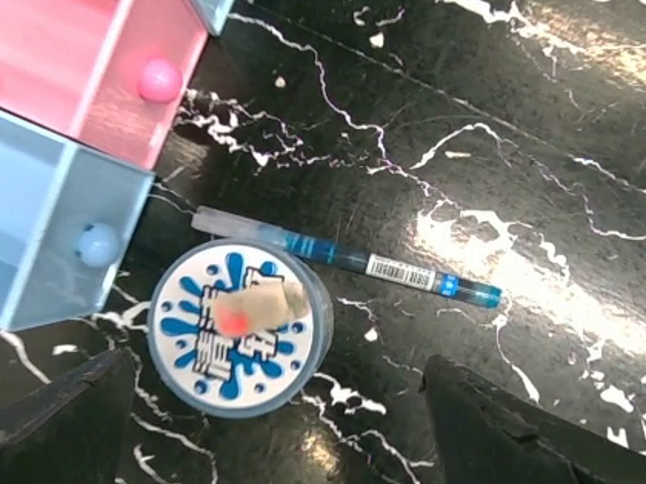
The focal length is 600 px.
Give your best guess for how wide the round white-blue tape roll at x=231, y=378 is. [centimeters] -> Around 6.5 cm.
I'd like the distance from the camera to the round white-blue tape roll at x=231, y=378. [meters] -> Around 0.214 m.
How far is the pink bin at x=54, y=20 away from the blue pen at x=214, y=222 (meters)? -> Around 0.132 m.
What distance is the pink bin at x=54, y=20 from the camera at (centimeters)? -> Around 29.3 cm.
